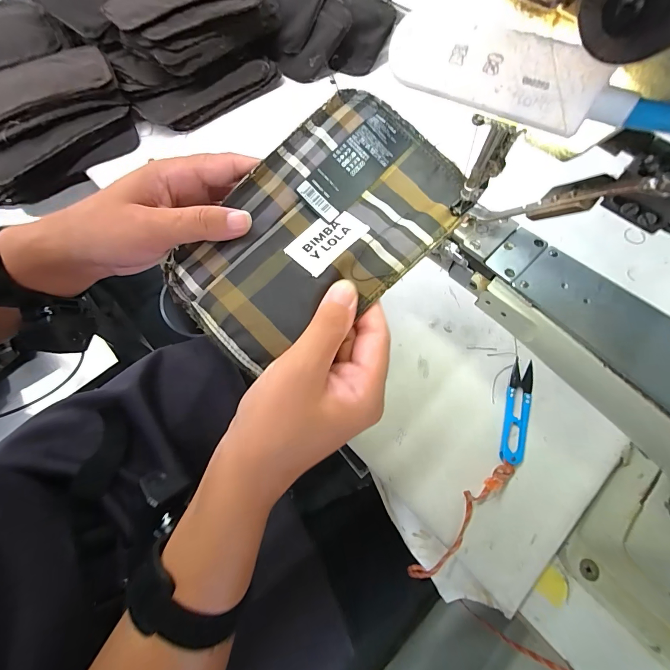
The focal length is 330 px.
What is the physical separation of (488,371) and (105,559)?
1.353 ft

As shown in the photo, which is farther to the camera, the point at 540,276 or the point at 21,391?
the point at 21,391

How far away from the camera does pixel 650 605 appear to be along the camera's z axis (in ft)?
0.821

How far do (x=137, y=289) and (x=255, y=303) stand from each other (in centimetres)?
132.5

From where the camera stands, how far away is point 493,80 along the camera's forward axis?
4.62 inches

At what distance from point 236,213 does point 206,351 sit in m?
0.271

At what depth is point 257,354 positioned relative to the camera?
208 mm

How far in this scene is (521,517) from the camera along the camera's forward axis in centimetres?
27.3

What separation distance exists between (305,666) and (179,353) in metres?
0.383

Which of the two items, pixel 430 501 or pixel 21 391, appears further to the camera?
pixel 21 391

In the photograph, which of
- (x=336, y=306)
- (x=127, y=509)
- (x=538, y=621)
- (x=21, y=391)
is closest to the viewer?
(x=336, y=306)

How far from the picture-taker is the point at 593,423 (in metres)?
0.301

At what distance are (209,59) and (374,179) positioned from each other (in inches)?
16.26

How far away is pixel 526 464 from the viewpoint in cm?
29.1

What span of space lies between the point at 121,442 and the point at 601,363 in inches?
18.40

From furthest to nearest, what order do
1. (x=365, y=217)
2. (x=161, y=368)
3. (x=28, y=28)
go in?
(x=28, y=28)
(x=161, y=368)
(x=365, y=217)

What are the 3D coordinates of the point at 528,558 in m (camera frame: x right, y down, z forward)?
(0.153, 0.176, 0.262)

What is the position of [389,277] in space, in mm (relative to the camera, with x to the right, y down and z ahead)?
(35, -37, 212)

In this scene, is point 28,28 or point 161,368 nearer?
point 161,368

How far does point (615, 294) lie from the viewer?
0.203 m

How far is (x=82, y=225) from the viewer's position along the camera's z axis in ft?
0.708

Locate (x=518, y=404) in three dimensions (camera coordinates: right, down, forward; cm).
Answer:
(17.0, 6.5, 30.8)

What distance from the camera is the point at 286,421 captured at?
172 mm
